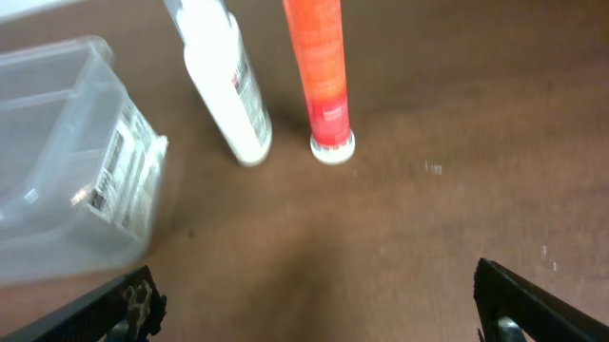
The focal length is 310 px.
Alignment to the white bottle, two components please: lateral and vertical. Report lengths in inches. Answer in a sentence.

Getting the TCP in line with the white bottle takes 1.9 inches left and 2.0 inches up.

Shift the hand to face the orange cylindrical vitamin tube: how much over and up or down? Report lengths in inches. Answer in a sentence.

Lining up the fingers on the orange cylindrical vitamin tube means moving them 0.2 inches right and 3.1 inches up.

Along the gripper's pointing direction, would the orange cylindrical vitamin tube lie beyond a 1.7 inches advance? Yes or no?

Yes.

